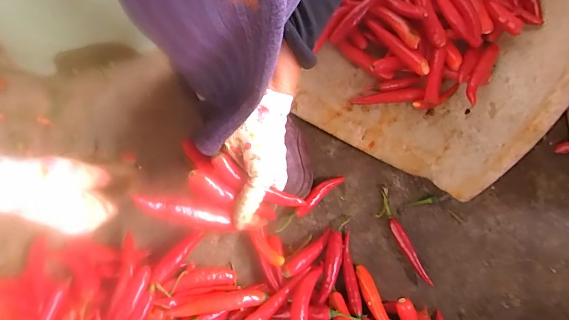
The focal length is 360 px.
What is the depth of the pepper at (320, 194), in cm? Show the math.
Edges: (297, 215), (341, 176)
True size ~ 7.8 cm
Size in the image = sqrt((341 - 297)**2 + (215 - 176)**2) = 59 px
Depth = focal length * true size / size in the image = 360 * 7.8 / 59 = 47.6 cm
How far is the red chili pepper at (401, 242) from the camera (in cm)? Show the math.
Edges: (383, 185), (432, 286)
True size ~ 14.5 cm
Size in the image = sqrt((432 - 383)**2 + (286 - 185)**2) = 112 px
Depth = focal length * true size / size in the image = 360 * 14.5 / 112 = 46.6 cm
